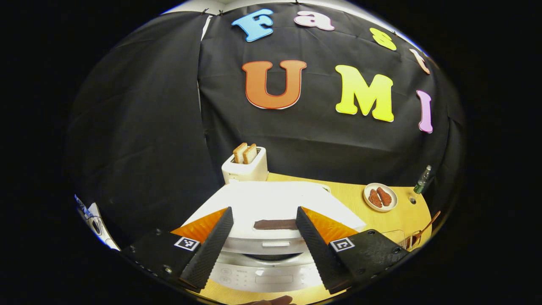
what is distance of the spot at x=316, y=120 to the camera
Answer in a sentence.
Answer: By my estimate, the spot at x=316, y=120 is 0.581 m from the camera.
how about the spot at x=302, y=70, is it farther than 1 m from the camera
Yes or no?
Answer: No
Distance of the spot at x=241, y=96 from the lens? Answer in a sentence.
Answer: In camera coordinates, the spot at x=241, y=96 has a depth of 0.600 m.
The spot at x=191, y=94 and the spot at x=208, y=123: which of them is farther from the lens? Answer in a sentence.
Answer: Between the spot at x=191, y=94 and the spot at x=208, y=123, the greater distance from the camera belongs to the spot at x=208, y=123.
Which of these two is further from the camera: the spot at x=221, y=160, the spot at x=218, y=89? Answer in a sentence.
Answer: Comparing the spot at x=221, y=160 with the spot at x=218, y=89, the object at greater depth is the spot at x=221, y=160.
